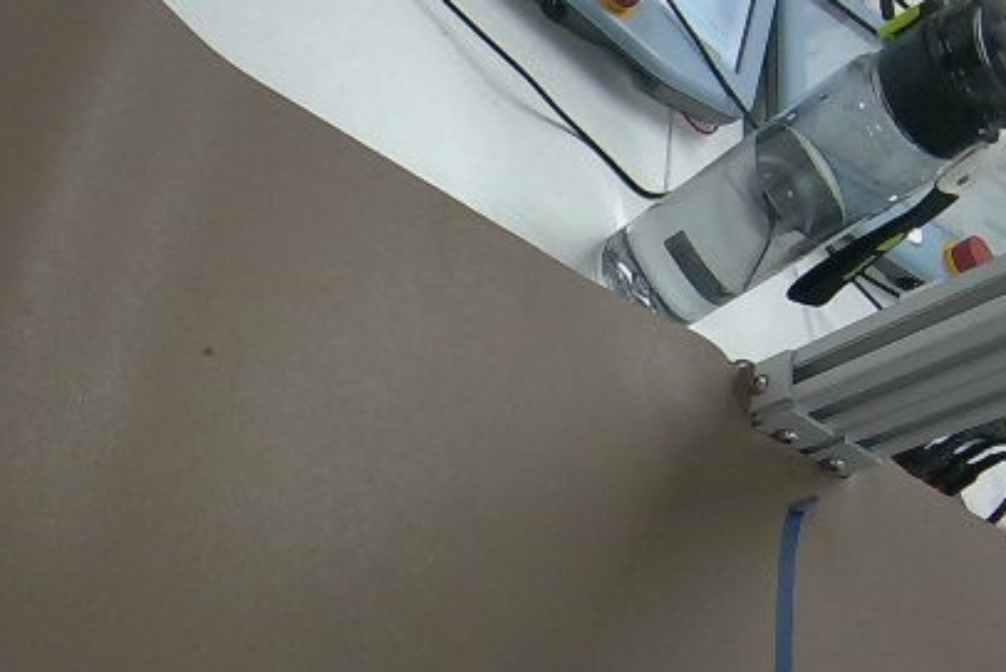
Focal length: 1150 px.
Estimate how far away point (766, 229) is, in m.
0.590
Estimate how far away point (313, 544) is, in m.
0.377
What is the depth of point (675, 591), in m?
0.461
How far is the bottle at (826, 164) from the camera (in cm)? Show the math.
Physical size ≈ 6.8 cm
Opposite edges: (788, 109), (868, 222)
Apparent size = √((868 − 788)² + (222 − 109)²) = 138 px
Depth = focal length × physical size / apparent size = 1150 × 6.8 / 138 = 56.7 cm
